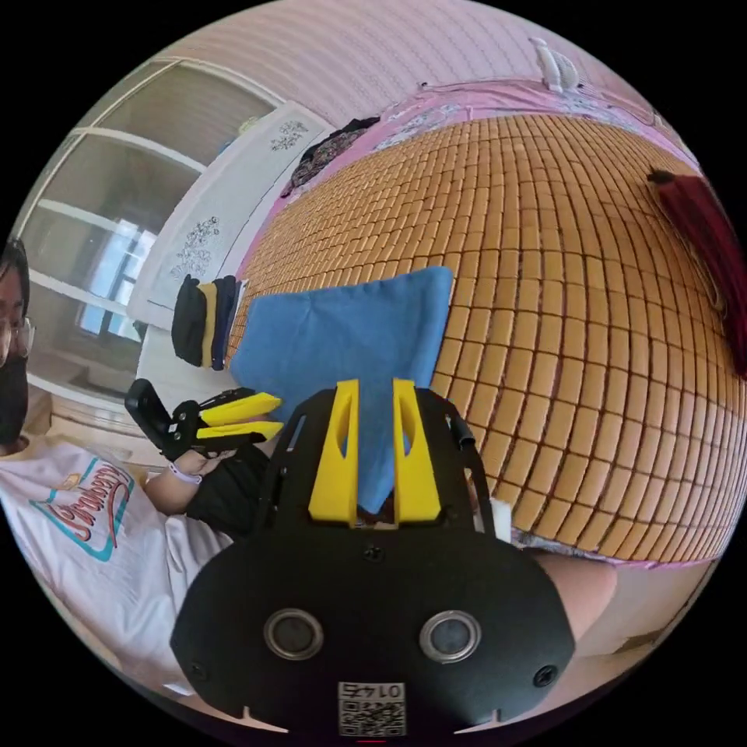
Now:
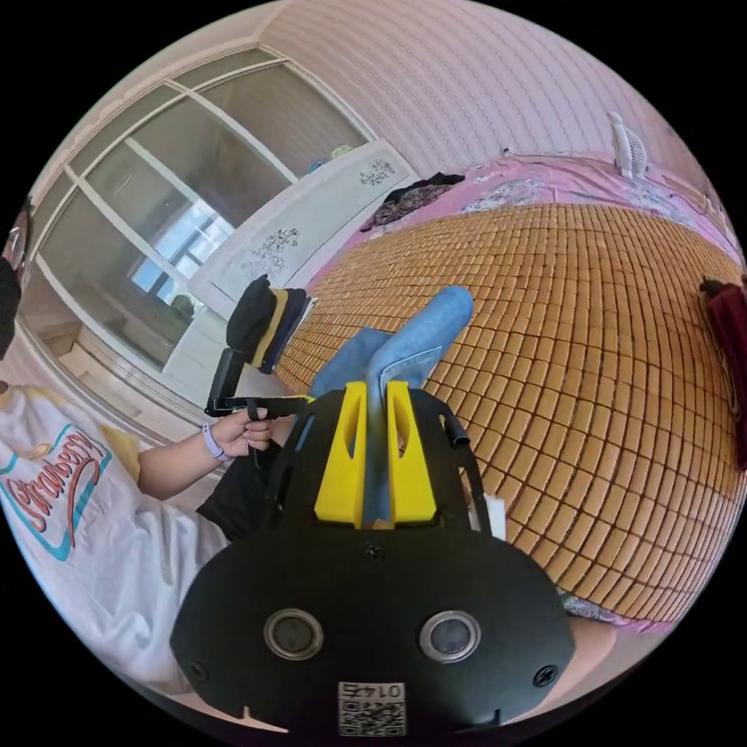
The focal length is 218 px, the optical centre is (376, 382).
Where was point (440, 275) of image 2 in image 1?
[348, 220]
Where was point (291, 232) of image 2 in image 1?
[210, 221]
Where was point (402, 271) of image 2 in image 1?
[315, 228]
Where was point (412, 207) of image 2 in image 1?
[326, 160]
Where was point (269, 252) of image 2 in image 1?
[193, 249]
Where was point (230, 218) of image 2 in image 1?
[154, 227]
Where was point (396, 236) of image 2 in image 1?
[311, 193]
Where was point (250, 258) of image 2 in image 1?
[177, 262]
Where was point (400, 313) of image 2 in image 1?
[313, 270]
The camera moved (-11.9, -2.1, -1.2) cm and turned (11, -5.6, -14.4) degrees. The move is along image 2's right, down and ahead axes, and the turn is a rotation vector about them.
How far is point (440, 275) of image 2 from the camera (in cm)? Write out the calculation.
Match in image 1: (348, 220)
Lens distortion: too large to triangulate
Depth ~ 60.5 cm
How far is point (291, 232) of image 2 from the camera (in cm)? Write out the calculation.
Match in image 1: (210, 221)
Lens distortion: too large to triangulate
Depth ~ 128.6 cm
